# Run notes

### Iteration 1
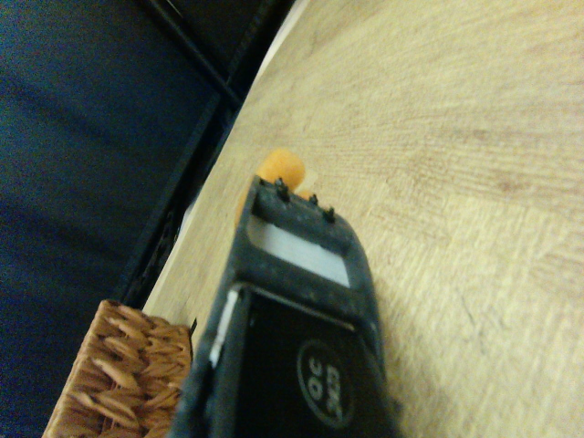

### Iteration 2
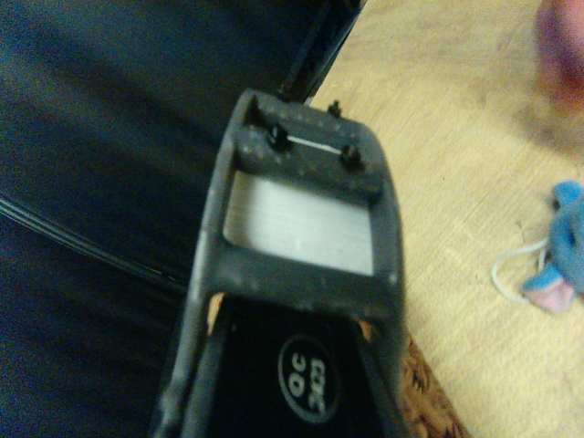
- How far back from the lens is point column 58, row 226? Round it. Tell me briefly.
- Approximately 60 cm.
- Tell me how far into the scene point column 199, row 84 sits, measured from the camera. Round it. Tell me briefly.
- Somewhere near 60 cm.
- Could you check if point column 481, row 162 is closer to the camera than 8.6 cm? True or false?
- False
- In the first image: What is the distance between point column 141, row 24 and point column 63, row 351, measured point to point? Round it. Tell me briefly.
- 74 cm
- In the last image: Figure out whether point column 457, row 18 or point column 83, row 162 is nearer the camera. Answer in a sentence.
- It looks like point column 457, row 18 is nearer.
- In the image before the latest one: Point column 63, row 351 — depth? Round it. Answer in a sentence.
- I'd say 55 cm.
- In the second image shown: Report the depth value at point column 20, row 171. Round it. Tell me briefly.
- Approximately 55 cm.
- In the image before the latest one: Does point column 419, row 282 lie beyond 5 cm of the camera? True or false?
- True
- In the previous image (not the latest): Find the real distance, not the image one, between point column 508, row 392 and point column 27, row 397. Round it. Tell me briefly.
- Looks like 80 cm.
